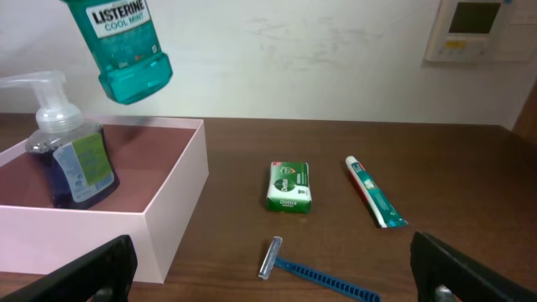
To line the gripper up with the soap box at 288,194, it needs to move 2.6cm right.
The vertical component of the teal mouthwash bottle at 114,22's offset from the gripper axis, in the wrist image, is 7.5cm up.
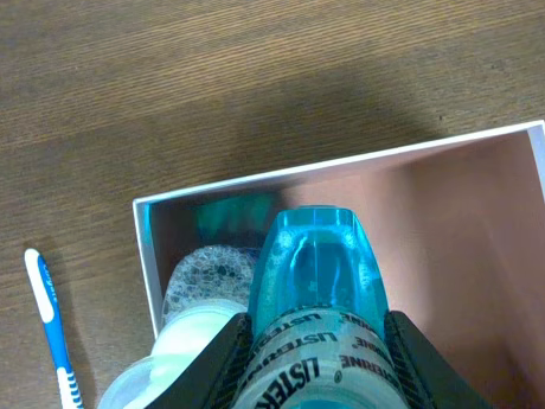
To line the gripper up with the blue toothbrush, it needs to move 18.5cm left.
